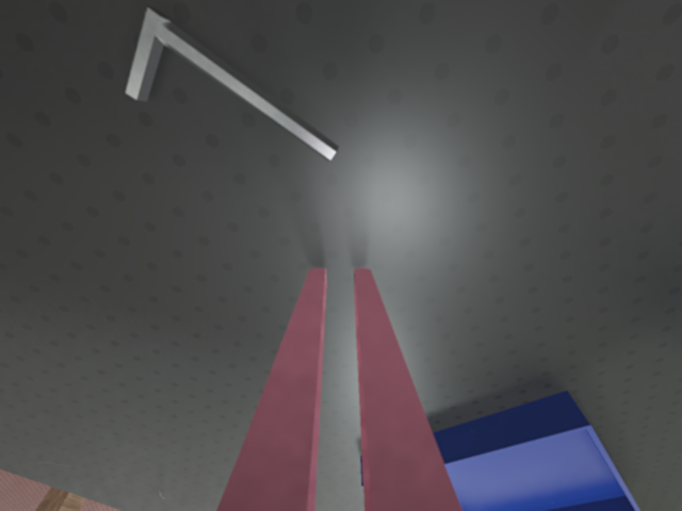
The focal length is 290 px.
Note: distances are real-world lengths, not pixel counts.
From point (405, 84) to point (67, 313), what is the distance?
0.408ft

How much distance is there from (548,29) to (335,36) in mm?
40

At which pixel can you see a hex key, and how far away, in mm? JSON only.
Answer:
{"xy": [217, 69], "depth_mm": 55}

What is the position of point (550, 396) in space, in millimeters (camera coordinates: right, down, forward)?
(91, 61, 127)

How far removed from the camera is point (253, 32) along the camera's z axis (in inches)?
2.16

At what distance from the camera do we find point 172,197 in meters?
0.074

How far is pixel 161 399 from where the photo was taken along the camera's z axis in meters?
0.129

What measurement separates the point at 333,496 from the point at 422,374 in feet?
0.492

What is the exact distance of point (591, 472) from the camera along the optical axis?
0.552 ft

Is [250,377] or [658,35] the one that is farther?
[250,377]

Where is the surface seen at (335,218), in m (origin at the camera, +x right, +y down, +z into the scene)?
(-0.002, -0.010, 0.077)

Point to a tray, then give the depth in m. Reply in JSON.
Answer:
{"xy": [534, 466], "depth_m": 0.164}

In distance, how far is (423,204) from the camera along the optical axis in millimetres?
75

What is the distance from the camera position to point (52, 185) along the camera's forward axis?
0.237 feet

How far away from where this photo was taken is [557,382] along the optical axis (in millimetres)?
121

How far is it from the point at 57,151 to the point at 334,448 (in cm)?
16.9

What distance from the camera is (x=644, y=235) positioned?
8.0 cm
